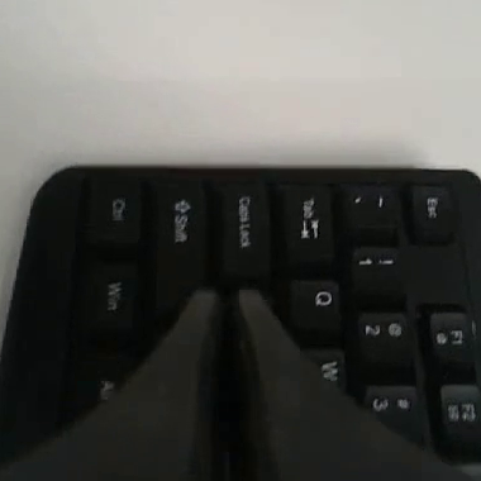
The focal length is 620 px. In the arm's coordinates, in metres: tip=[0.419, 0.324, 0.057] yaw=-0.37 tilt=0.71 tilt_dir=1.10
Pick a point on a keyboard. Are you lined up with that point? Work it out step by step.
Keyboard: pixel (372, 262)
Going straight down, the gripper lands at: (199, 386)
Offset right in the image ≈ 0.048 m
Offset up in the image ≈ 0.034 m
Image right, in the arm's axes = (cos(yaw), sin(yaw)) = (cos(-0.37), sin(-0.37)) = (0.932, -0.362)
Image up, in the arm's axes = (-sin(yaw), cos(yaw)) = (0.362, 0.932)
Move = offset right × image right + offset up × image up = 0.048 × (0.932, -0.362) + 0.034 × (0.362, 0.932) = (0.057, 0.014) m
Target = tip + move = (0.419, 0.324) + (0.057, 0.014) = (0.476, 0.338) m
Distance to move = √(0.057² + 0.014²) = 0.059 m
Lined up (within 0.02 m)? 0.059 ≥ 0.02, so no
